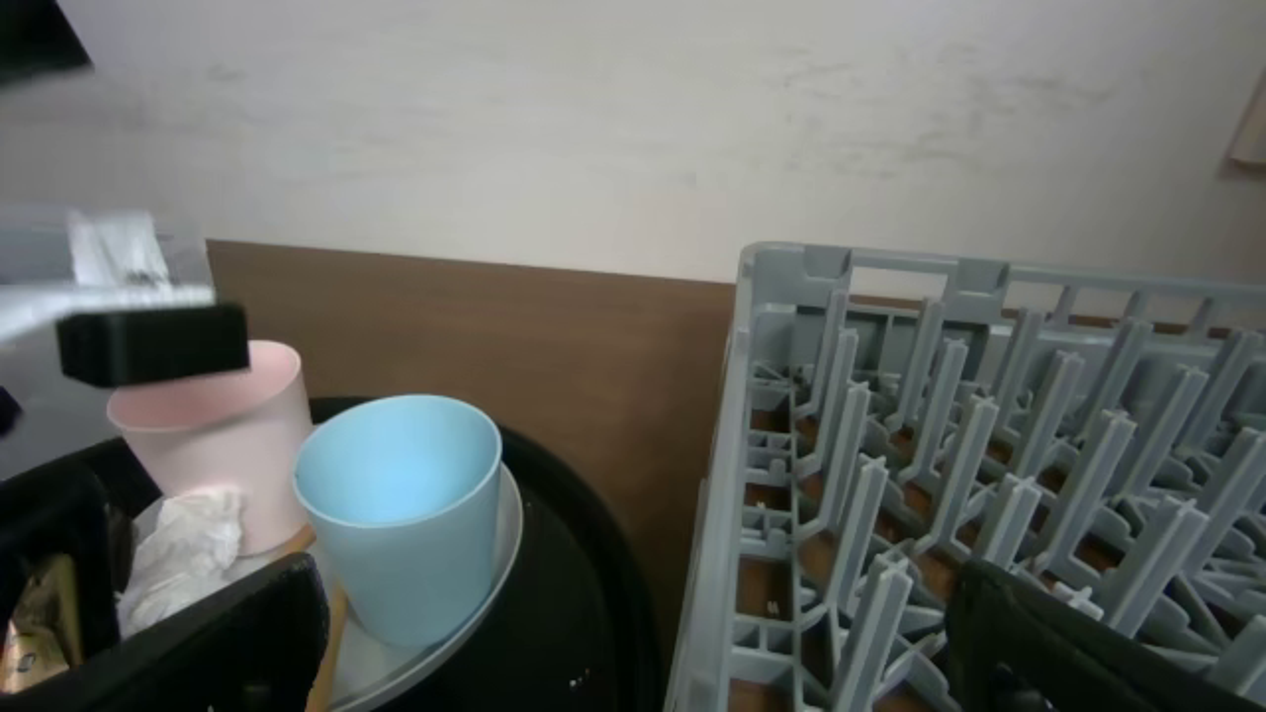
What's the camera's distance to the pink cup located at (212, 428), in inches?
~10.3 inches.
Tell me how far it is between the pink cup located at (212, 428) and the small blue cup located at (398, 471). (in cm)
~7.6 centimetres.
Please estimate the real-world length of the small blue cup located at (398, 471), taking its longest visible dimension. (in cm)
~9.8 centimetres.
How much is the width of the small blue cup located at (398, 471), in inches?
~2.6 inches.
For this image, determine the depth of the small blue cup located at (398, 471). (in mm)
~278 millimetres.
